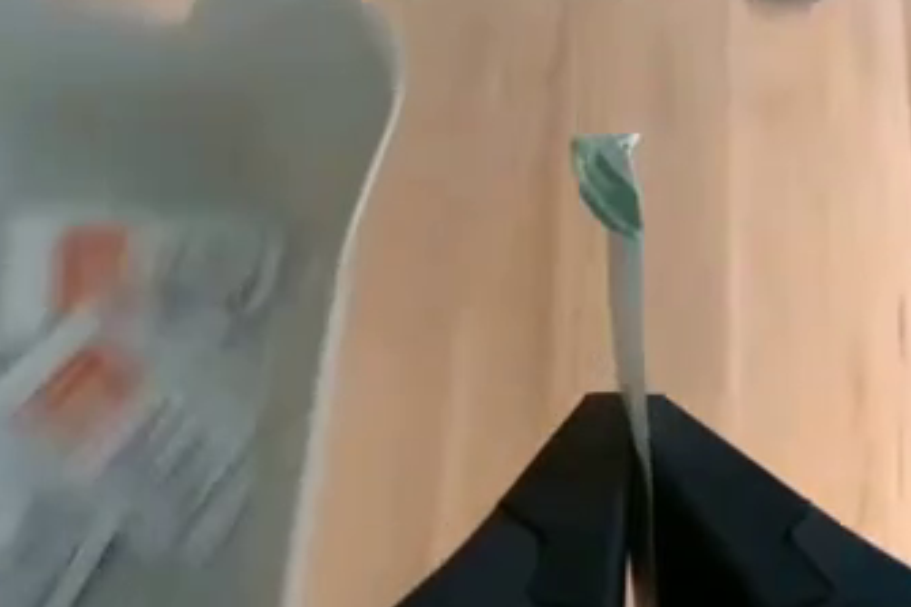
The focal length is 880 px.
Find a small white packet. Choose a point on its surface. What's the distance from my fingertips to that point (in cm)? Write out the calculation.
Where the fingertips would meet: at (638, 423), depth ≈ 10.9 cm
Small white packet: at (104, 406), depth ≈ 20.1 cm
Forward = object depth − fingertip depth = 20.1 − 10.9 = 9.2 cm
Right of the fingertips ≈ -11.3 cm
Down from the fingertips ≈ 1.2 cm
Total distance = √(forward² + right² + down²) = √(9.2² + (-11.3)² + 1.2²) = 14.6 cm
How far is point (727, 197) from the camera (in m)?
0.304
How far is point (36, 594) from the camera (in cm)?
18.5
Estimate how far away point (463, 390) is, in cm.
24.5
